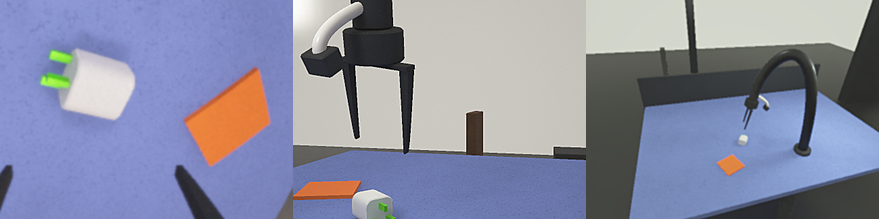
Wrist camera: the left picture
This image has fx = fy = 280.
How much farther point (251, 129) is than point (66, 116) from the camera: 0.099 meters.
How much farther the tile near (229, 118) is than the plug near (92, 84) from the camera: 0.121 meters.
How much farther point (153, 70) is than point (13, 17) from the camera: 0.069 meters.
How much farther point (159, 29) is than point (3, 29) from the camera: 0.046 meters.
